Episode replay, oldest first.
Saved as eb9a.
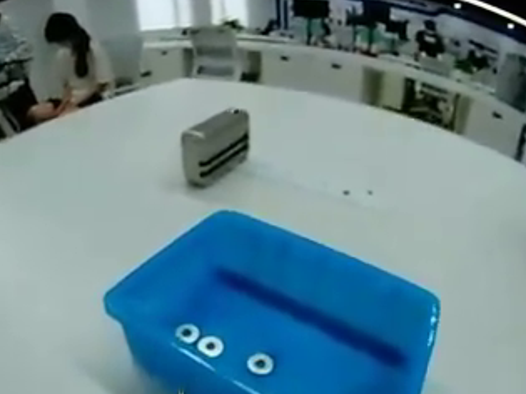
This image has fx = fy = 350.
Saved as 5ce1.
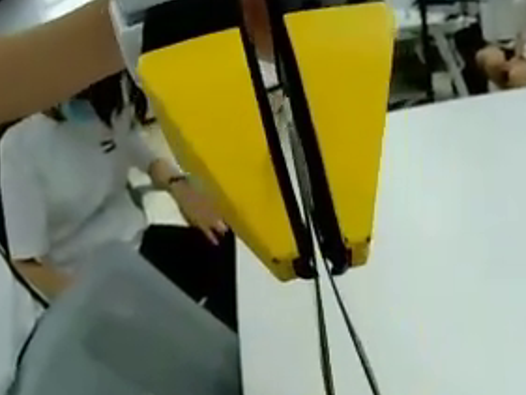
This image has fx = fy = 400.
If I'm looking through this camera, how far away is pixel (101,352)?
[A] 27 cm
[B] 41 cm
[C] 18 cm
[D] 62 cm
A
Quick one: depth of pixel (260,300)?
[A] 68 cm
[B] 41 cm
B
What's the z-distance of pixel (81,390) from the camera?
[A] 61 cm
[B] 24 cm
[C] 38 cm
B
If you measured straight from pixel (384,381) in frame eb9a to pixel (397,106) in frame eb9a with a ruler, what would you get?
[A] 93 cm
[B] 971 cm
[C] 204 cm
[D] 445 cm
D
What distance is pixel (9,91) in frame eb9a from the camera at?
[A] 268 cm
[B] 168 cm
B
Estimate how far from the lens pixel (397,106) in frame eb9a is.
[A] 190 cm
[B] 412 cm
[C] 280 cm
B
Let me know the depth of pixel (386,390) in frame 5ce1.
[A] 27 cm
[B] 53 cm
A
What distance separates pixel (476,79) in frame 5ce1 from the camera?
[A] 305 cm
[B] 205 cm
B
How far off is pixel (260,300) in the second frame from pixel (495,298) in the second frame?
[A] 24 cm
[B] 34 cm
A
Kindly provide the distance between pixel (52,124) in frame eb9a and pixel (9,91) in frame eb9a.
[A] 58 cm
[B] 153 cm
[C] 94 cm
B
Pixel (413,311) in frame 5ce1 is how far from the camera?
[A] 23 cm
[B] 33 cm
B
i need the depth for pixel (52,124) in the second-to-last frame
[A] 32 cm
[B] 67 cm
B
